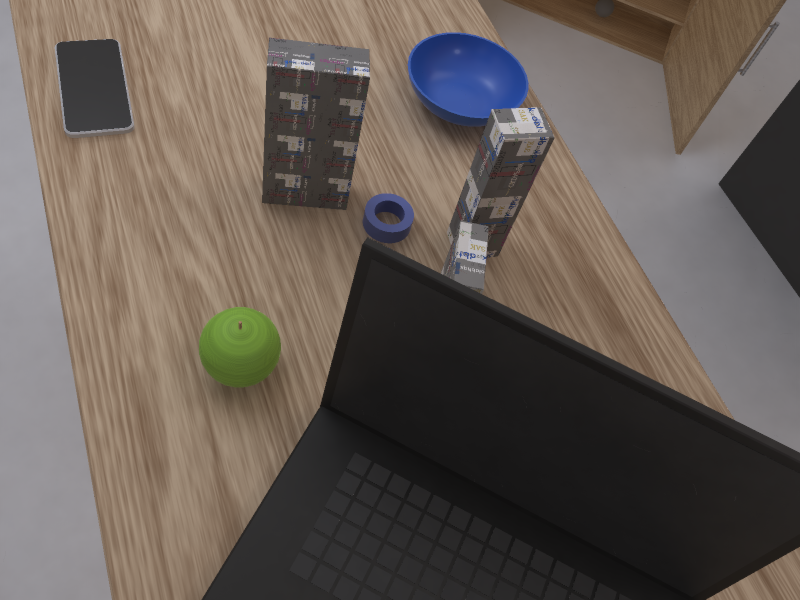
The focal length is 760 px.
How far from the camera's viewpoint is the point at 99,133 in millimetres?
803

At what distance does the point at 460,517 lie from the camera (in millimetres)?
638

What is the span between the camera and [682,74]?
2135 millimetres

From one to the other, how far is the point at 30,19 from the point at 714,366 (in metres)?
1.493

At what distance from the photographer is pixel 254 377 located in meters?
0.647

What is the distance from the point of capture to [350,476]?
641 mm

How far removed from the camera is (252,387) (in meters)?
0.683

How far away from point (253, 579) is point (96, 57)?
60.2 cm

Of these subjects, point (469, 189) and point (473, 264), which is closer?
point (473, 264)

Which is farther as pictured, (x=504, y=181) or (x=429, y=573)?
(x=504, y=181)

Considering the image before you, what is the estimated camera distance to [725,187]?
2.029m

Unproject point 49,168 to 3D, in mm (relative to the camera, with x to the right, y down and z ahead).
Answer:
(-355, -133, 774)

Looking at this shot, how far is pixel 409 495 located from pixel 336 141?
0.332 meters

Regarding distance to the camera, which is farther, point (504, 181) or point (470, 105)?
point (470, 105)

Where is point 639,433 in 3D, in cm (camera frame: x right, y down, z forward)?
(16.2, 9.0, 51.6)

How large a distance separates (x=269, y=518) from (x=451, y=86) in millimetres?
572

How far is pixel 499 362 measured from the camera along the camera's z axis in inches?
20.74
